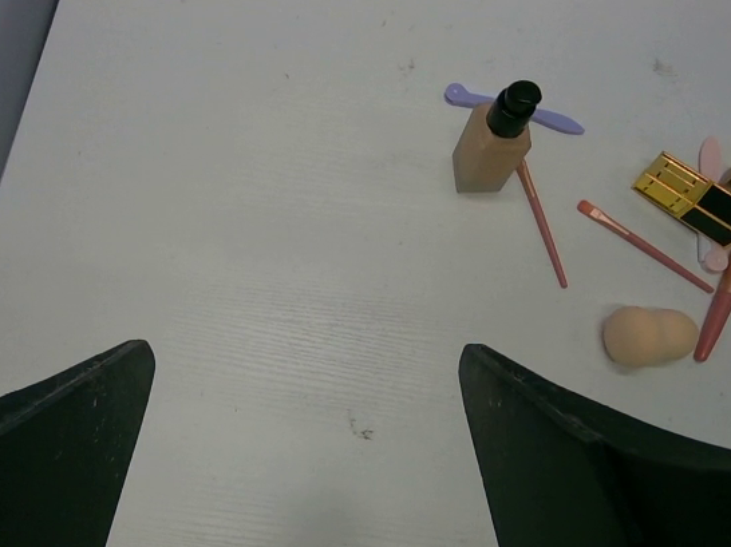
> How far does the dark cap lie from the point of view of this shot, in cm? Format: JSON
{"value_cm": 28.1}
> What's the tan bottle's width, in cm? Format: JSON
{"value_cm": 3.9}
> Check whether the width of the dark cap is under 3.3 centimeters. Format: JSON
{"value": true}
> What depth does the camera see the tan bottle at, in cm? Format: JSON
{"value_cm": 30.9}
